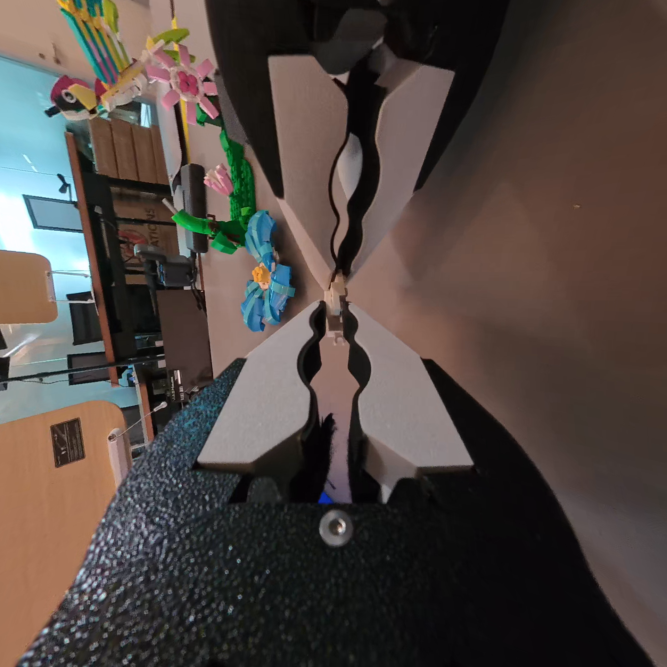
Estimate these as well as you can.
more distant: the point at 449,171 or the point at 427,167 - the point at 449,171
Euclidean the point at 561,416–the point at 449,171 - 12 centimeters
farther object (the point at 462,243 | the point at 16,31) - the point at 16,31
the point at 287,469 camera depth - 7 centimeters
camera proximity the point at 146,195 vs the point at 561,416 - the point at 561,416
